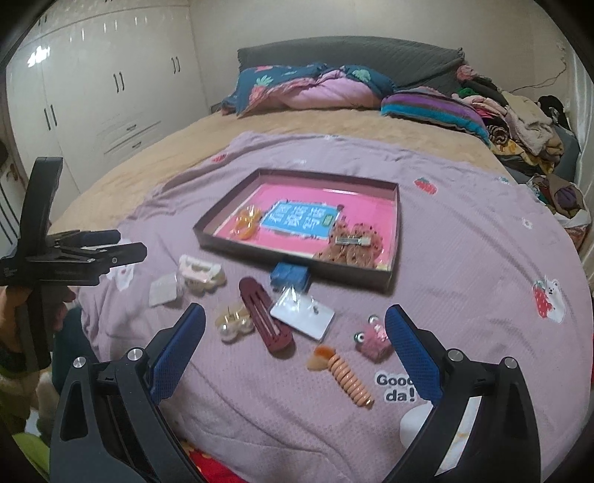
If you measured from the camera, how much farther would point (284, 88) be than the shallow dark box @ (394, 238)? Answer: 79.4 centimeters
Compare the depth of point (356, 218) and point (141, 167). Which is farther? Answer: Point (141, 167)
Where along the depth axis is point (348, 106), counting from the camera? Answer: 114.8 centimeters
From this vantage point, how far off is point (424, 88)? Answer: 103.2 centimeters
